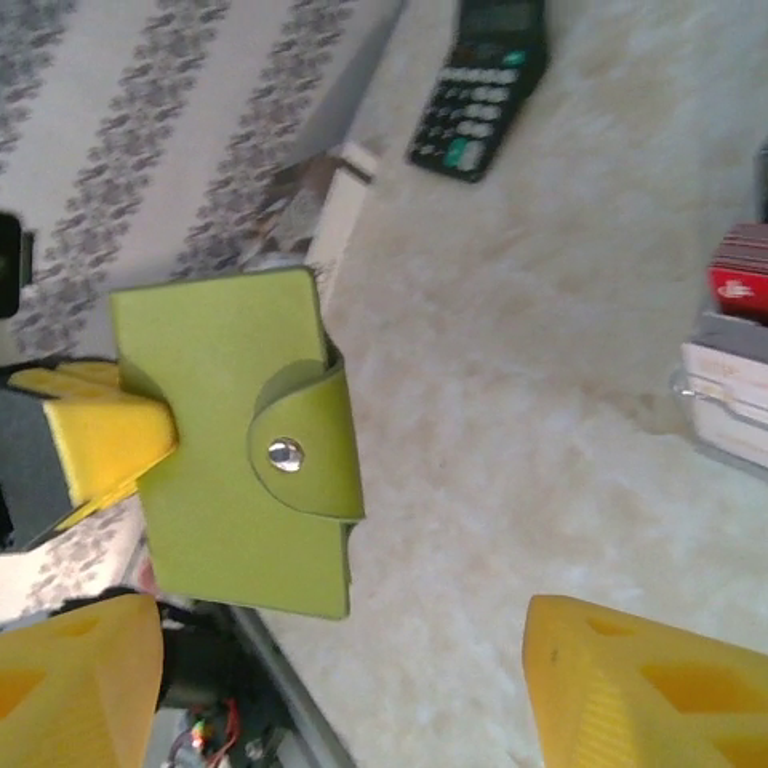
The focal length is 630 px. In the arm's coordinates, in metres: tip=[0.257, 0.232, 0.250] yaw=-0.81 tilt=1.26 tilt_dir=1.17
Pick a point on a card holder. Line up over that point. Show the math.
Card holder: at (247, 448)
Spot straight below the gripper: right of the picture
Offset right in the picture ≈ -0.071 m
Offset up in the picture ≈ 0.070 m
Picture right, in the arm's axes = (cos(yaw), sin(yaw)) = (cos(-0.81), sin(-0.81)) = (0.689, -0.724)
Picture up, in the arm's axes = (-sin(yaw), cos(yaw)) = (0.724, 0.689)
Move = offset right × picture right + offset up × picture up = -0.071 × (0.689, -0.724) + 0.070 × (0.724, 0.689) = (0.002, 0.100) m
New position = tip + move = (0.257, 0.232) + (0.002, 0.100) = (0.259, 0.332) m
Length of the move = √(0.002² + 0.100²) = 0.100 m
Lined up already (within 0.02 m)? 0.100 ≥ 0.02, so no
